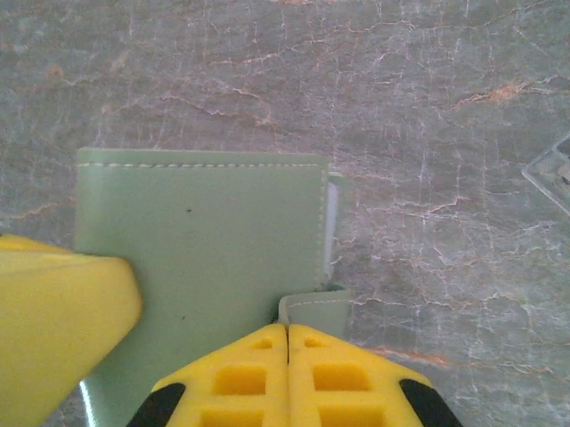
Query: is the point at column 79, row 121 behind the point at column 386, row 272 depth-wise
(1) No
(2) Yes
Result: 2
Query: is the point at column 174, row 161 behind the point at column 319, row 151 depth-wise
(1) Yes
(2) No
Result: 2
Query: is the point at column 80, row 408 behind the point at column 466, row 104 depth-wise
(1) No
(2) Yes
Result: 2
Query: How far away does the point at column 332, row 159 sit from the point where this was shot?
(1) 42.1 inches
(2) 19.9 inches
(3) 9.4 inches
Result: 3
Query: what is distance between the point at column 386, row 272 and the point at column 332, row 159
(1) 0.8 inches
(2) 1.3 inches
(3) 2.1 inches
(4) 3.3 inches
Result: 4
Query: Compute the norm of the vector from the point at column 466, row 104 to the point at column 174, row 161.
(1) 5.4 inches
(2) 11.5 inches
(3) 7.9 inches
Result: 3
